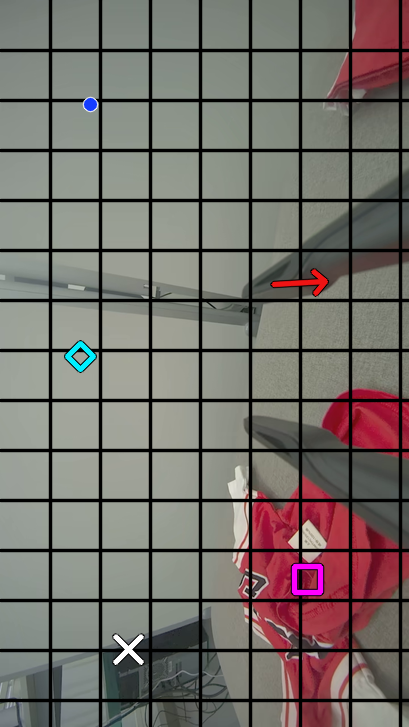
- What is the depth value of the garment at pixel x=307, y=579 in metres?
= 0.237
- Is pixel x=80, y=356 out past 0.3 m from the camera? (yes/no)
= yes
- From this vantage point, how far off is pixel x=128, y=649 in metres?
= 1.113
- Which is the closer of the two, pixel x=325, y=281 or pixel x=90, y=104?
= pixel x=325, y=281
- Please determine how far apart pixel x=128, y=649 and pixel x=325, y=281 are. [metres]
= 1.647
